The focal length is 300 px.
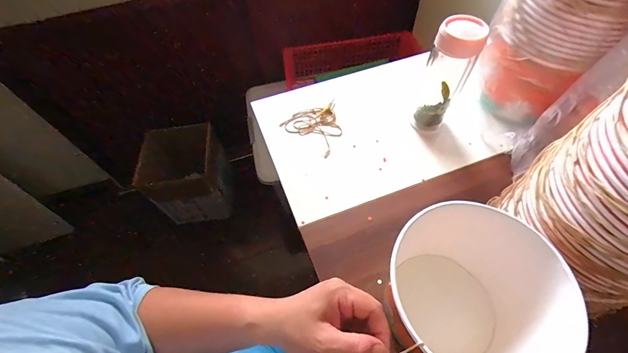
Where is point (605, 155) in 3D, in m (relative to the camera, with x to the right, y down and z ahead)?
(0.243, -0.018, 0.247)

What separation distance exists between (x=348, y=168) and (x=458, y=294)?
9.39 inches

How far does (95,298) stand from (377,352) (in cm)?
28.3

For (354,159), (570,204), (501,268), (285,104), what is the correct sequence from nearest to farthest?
(570,204) < (501,268) < (354,159) < (285,104)

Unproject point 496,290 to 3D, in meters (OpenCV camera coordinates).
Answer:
(0.211, 0.132, 0.343)

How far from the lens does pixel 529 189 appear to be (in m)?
0.341

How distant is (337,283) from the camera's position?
10.88 inches

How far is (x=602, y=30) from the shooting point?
36.4cm

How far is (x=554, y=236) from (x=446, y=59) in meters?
0.363

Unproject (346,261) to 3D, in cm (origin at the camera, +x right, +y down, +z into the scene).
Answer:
(4.6, 12.0, 41.6)

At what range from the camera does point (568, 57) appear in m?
0.402

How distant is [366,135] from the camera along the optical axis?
1.753 ft

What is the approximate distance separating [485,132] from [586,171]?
0.278 metres

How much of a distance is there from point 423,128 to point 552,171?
0.245 metres

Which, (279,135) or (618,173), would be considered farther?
(279,135)

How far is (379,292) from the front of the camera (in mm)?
393

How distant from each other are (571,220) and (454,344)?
18.4cm

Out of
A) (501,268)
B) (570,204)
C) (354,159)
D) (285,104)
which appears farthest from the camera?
(285,104)

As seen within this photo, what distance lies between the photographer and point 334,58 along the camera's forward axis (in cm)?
106.9

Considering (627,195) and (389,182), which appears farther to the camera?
(389,182)

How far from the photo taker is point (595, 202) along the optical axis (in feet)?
0.845

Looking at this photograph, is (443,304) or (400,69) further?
(400,69)

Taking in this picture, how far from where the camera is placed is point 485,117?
1.768 feet
